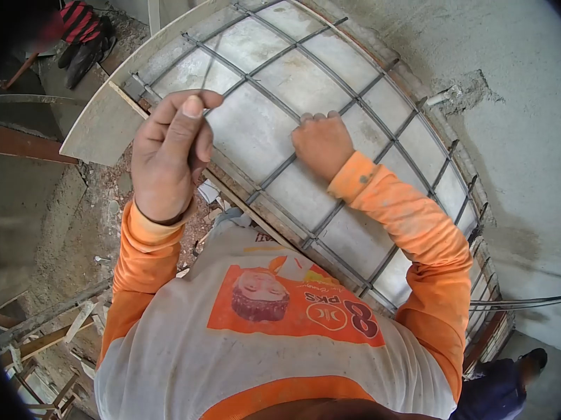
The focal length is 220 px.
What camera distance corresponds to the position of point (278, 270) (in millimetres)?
283

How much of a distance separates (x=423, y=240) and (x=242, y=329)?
229 mm

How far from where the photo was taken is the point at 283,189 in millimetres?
373

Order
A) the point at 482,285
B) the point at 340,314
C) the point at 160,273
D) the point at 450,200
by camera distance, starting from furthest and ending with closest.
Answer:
the point at 482,285 → the point at 450,200 → the point at 160,273 → the point at 340,314

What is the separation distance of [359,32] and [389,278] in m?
0.622

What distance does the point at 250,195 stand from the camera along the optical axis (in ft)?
1.175

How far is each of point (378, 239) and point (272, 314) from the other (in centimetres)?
31.2

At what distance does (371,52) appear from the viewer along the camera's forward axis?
0.404m

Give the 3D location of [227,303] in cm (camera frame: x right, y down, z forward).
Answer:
(-4.9, 8.4, 17.7)

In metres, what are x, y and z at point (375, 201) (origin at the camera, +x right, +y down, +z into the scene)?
(0.115, -0.011, 0.243)

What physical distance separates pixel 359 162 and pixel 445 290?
0.644 ft

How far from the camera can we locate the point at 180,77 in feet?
1.093

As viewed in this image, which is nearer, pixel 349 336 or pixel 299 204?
pixel 349 336

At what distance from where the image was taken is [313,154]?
0.269 metres

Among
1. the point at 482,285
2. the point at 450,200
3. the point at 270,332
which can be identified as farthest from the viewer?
the point at 482,285

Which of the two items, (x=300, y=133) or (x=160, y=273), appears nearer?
(x=160, y=273)

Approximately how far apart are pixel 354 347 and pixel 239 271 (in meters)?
0.145

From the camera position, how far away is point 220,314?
16.4 cm

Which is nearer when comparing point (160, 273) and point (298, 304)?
point (298, 304)

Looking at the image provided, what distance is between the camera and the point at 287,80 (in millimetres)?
366

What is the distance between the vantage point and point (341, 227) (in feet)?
1.287

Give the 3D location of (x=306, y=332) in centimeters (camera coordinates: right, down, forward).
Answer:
(2.1, 10.5, 16.2)

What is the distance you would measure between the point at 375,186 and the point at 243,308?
198mm
